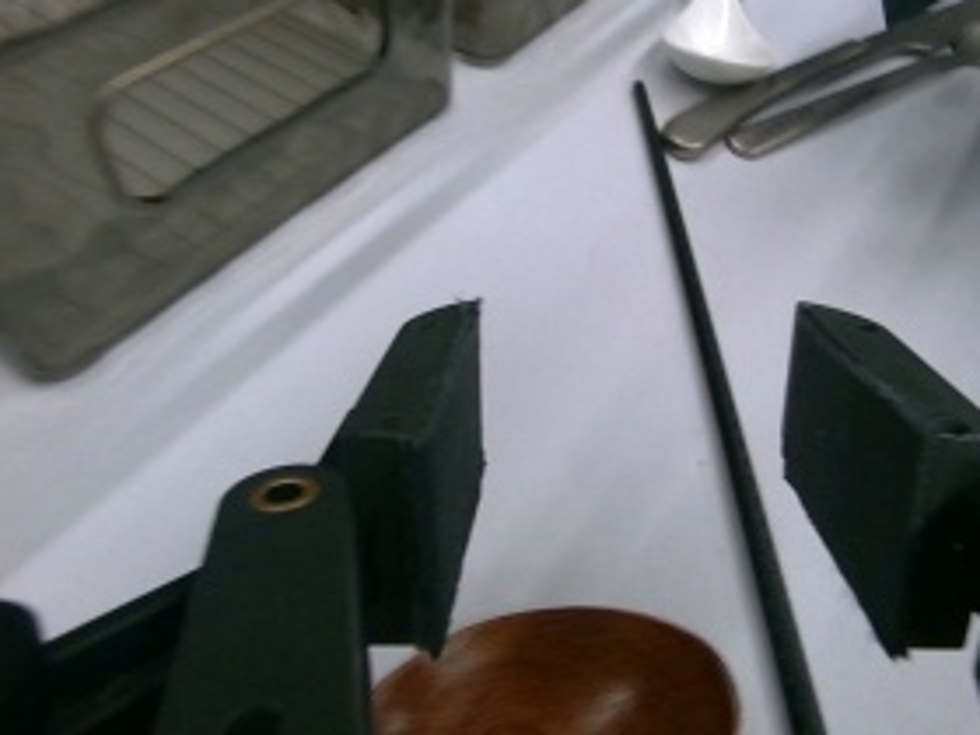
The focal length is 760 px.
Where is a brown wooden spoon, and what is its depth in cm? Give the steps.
Pixel: (554, 673)
Opposite edges: (393, 670), (726, 670)
Size in pixels = 726 − 393 = 333 px
True size ≈ 5.9 cm
Depth = focal length × true size / size in pixels = 760 × 5.9 / 333 = 13.5 cm
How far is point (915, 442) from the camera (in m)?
0.07
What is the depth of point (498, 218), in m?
0.23
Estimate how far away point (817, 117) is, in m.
0.27
